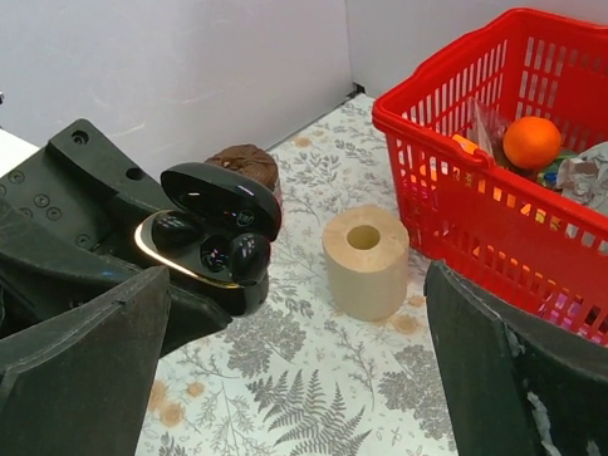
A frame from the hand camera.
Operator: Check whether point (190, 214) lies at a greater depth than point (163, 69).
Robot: no
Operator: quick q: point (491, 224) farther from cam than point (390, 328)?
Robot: no
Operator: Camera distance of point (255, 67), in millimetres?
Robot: 861 mm or so.
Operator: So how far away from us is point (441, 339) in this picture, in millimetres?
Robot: Roughly 134 mm from the viewpoint.
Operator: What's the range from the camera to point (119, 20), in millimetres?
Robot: 666 mm.
